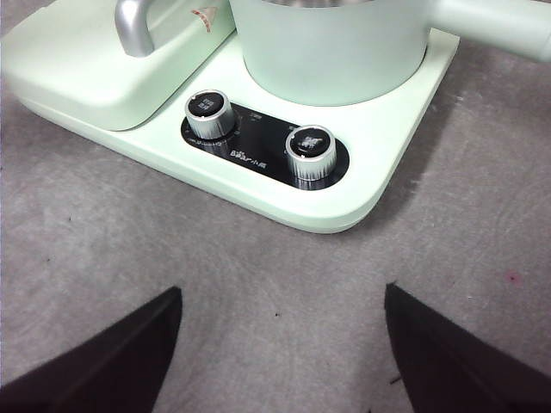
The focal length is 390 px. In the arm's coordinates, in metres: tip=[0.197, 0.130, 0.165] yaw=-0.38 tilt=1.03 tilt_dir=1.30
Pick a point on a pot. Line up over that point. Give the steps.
Pot: at (314, 52)
Where the gripper would land: (323, 396)
Offset right in the image: about 0.015 m, ignoring height (the point only appears left of the landing spot because of the viewpoint)
Offset up in the image: about 0.187 m
Image right, in the arm's axes = (cos(yaw), sin(yaw)) = (cos(-0.38), sin(-0.38)) = (0.929, -0.371)
Image up, in the arm's axes = (-sin(yaw), cos(yaw)) = (0.371, 0.929)
Move = offset right * image right + offset up * image up = 0.015 * (0.929, -0.371) + 0.187 * (0.371, 0.929) = (0.083, 0.168) m
New position = tip + move = (0.197, 0.130) + (0.083, 0.168) = (0.280, 0.298) m
Length of the move = sqrt(0.083^2 + 0.168^2) = 0.187 m
Lined up before the move (within 0.02 m)? 0.187 >= 0.02, so no
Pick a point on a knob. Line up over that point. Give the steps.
Knob: at (209, 112)
Where the gripper would land: (323, 396)
Offset right in the image: about -0.065 m
Offset up in the image: about 0.173 m
Image right, in the arm's axes = (cos(yaw), sin(yaw)) = (cos(-0.38), sin(-0.38)) = (0.929, -0.371)
Image up, in the arm's axes = (-sin(yaw), cos(yaw)) = (0.371, 0.929)
Move = offset right * image right + offset up * image up = -0.065 * (0.929, -0.371) + 0.173 * (0.371, 0.929) = (0.004, 0.185) m
New position = tip + move = (0.197, 0.130) + (0.004, 0.185) = (0.201, 0.315) m
Length of the move = sqrt(0.004^2 + 0.185^2) = 0.185 m
Lined up before the move (within 0.02 m)? 0.185 >= 0.02, so no
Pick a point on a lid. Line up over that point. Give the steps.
Lid: at (65, 60)
Where the gripper would land: (323, 396)
Offset right in the image: about -0.182 m
Offset up in the image: about 0.228 m
Image right, in the arm's axes = (cos(yaw), sin(yaw)) = (cos(-0.38), sin(-0.38)) = (0.929, -0.371)
Image up, in the arm's axes = (-sin(yaw), cos(yaw)) = (0.371, 0.929)
Move = offset right * image right + offset up * image up = -0.182 * (0.929, -0.371) + 0.228 * (0.371, 0.929) = (-0.084, 0.279) m
New position = tip + move = (0.197, 0.130) + (-0.084, 0.279) = (0.113, 0.409) m
Length of the move = sqrt((-0.084)^2 + 0.279^2) = 0.291 m
Lined up before the move (within 0.02 m)? 0.291 >= 0.02, so no
